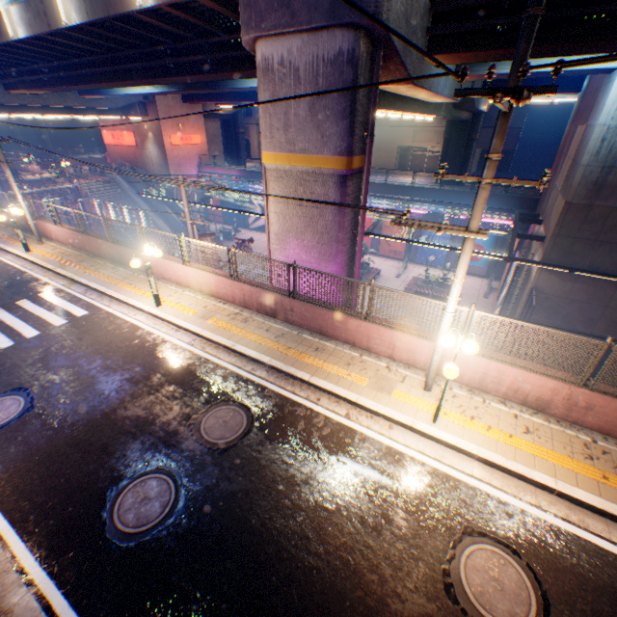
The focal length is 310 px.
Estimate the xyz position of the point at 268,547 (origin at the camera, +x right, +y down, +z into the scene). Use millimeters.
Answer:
(-671, 4003, 5176)

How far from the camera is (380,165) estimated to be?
4816 cm

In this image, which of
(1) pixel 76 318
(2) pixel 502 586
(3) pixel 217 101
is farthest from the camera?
(3) pixel 217 101

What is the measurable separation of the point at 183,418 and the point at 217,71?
1517 cm

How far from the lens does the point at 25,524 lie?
543cm

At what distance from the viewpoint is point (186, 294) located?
12.3 meters

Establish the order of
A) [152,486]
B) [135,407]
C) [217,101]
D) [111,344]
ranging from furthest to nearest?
[217,101] > [111,344] > [135,407] > [152,486]

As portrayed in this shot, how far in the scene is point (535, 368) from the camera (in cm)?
696

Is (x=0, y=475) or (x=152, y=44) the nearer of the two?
(x=0, y=475)

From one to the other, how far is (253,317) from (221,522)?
646 cm

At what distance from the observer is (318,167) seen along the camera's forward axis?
30.3ft

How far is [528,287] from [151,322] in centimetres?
1799

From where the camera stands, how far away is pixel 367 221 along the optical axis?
3145 centimetres

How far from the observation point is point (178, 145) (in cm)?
3709

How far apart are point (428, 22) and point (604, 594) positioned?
14.1 m

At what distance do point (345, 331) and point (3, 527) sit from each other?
822 cm

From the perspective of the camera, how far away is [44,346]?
9734mm

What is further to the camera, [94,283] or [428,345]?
[94,283]

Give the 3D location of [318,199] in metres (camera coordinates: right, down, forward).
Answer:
(0.32, -3.46, 9.77)

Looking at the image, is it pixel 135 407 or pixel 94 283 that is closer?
pixel 135 407

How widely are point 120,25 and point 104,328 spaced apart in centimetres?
1244

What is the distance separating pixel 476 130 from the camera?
31.4m

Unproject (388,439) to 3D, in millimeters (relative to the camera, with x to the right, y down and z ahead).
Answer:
(1822, 2957, 6984)
